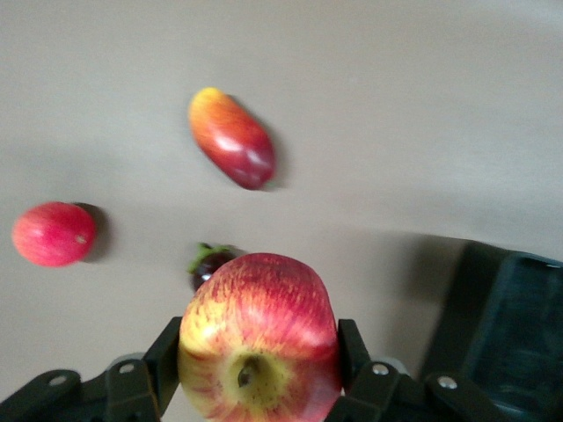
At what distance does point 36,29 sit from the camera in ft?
1.327

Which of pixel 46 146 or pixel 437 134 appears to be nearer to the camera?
pixel 437 134

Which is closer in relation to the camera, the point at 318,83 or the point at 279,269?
the point at 279,269

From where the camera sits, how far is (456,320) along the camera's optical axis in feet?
1.156

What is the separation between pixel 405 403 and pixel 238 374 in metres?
0.060

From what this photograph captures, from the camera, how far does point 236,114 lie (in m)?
0.352

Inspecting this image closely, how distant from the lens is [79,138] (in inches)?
16.41

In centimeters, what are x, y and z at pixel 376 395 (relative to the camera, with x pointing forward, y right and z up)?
(9.7, 2.7, -5.2)

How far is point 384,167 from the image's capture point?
386 millimetres

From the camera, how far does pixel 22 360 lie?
47.1 cm

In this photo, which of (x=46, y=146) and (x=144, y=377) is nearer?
(x=144, y=377)

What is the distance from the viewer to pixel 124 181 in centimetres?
41.8

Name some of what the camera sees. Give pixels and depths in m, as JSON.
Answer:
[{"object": "green cap", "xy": [209, 264], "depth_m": 0.372}]

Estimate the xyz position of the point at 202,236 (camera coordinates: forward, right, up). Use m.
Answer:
(0.417, -0.100, -0.027)

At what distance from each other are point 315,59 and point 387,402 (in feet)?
1.193

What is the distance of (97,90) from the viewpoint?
0.407m

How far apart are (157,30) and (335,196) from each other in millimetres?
281

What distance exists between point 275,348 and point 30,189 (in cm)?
45.3
